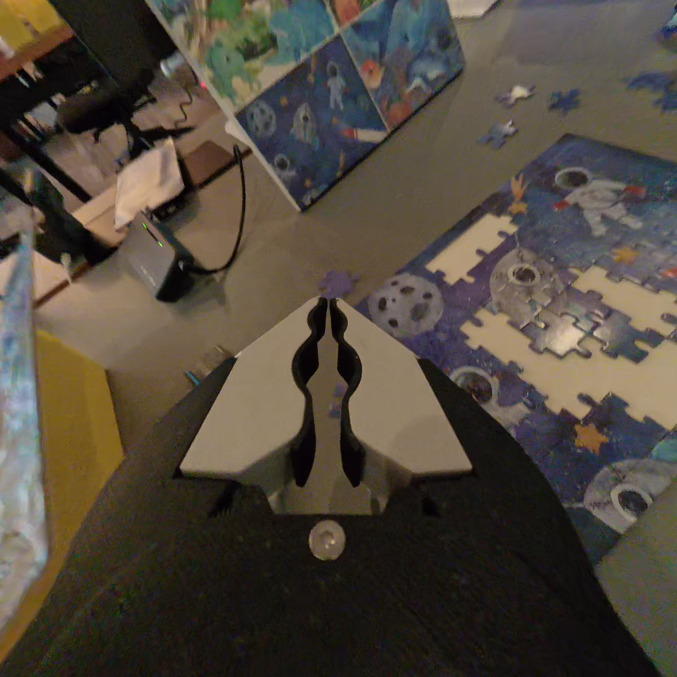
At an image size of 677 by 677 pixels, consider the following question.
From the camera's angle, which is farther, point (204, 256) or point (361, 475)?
point (204, 256)

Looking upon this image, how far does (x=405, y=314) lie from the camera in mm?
253

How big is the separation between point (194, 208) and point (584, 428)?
467 millimetres

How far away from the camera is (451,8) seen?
473 mm

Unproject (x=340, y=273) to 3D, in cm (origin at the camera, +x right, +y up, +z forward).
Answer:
(0.1, 6.3, 29.0)

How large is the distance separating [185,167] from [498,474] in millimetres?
567

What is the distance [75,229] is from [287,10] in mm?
381

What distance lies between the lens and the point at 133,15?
9.69 inches

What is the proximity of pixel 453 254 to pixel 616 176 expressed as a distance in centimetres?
15.2

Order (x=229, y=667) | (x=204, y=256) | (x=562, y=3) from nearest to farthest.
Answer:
(x=229, y=667) → (x=204, y=256) → (x=562, y=3)

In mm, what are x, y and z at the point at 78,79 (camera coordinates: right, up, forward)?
(-1042, 1040, 1177)

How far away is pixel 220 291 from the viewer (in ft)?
1.050

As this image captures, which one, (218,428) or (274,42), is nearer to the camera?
(218,428)

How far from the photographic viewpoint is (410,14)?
13.32 inches

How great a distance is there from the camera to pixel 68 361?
259mm

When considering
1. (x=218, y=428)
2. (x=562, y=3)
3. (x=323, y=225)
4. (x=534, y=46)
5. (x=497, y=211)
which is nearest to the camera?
(x=218, y=428)

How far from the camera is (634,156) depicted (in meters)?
0.266

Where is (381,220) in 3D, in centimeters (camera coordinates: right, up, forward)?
(4.4, 12.1, 30.9)

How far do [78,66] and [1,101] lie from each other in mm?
307

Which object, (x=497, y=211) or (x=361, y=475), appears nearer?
(x=361, y=475)

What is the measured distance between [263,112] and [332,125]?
0.251 feet

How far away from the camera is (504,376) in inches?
8.34

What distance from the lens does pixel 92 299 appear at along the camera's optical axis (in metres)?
0.368
